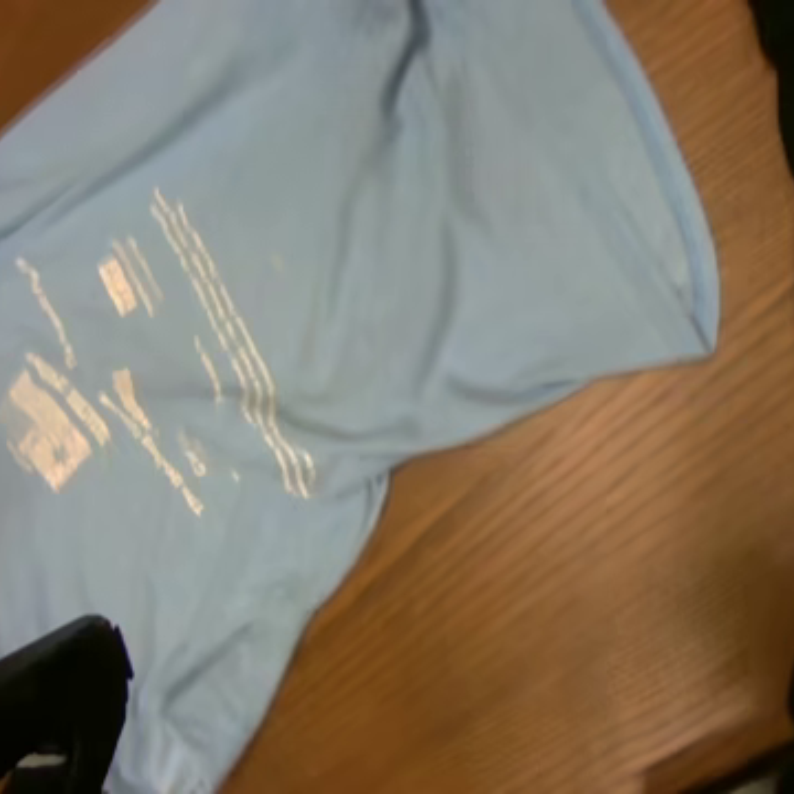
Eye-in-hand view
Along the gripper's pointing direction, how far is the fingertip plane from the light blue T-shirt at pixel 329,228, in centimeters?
Estimated 38.1 cm.

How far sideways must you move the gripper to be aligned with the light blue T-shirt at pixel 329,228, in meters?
Close to 0.084 m to the left.

